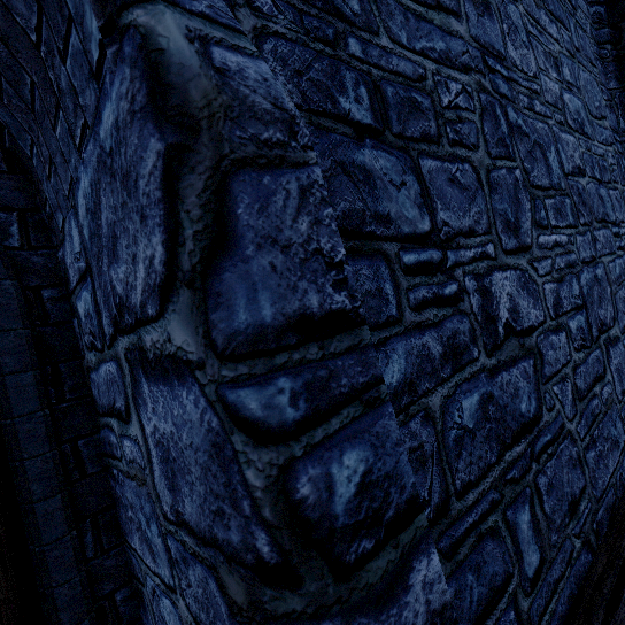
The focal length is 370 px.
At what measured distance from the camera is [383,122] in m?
1.48

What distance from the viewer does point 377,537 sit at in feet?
2.52

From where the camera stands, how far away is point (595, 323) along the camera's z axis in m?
2.74

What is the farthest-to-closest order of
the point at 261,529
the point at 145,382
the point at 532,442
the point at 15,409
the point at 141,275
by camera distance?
1. the point at 532,442
2. the point at 15,409
3. the point at 145,382
4. the point at 141,275
5. the point at 261,529

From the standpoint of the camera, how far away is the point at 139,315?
0.99m

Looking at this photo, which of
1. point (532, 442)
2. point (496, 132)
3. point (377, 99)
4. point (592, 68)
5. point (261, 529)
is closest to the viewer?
point (261, 529)

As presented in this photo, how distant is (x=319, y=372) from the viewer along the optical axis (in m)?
0.76

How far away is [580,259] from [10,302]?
360 centimetres

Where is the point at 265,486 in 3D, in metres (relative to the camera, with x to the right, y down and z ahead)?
(-0.09, 0.33, 0.70)

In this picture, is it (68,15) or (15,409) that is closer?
(68,15)

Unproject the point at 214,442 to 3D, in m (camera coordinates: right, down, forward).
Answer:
(-0.20, 0.27, 0.76)

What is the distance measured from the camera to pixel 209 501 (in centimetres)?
81

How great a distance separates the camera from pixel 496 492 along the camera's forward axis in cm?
150

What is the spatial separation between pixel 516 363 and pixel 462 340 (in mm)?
498

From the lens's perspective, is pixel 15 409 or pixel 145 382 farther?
pixel 15 409

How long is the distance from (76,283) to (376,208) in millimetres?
1304

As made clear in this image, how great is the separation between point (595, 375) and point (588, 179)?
1943mm

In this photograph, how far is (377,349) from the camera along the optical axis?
4.02 feet

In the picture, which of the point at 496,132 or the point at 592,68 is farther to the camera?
the point at 592,68

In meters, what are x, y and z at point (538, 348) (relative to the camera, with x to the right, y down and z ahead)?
(1.28, 0.21, 2.01)

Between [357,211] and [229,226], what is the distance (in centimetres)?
68

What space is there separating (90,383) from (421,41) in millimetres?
2288

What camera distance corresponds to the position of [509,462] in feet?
5.28
